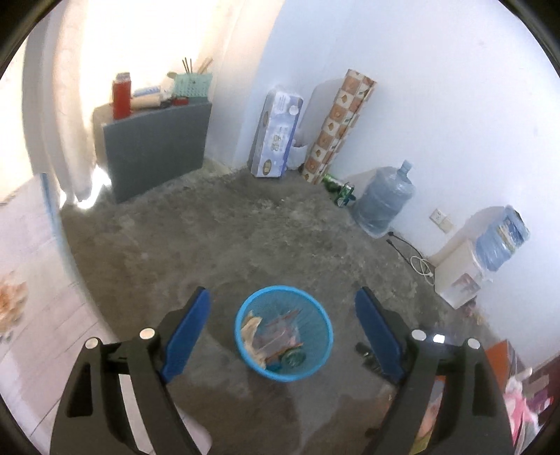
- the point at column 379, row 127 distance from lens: 108.6cm
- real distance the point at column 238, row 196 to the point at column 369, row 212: 75.9cm
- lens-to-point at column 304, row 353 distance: 49.3cm
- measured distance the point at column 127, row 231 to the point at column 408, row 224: 159.6cm
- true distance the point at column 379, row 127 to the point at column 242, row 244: 104.4cm
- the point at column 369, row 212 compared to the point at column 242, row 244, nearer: The point at column 242, row 244
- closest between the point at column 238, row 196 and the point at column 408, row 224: The point at column 238, row 196
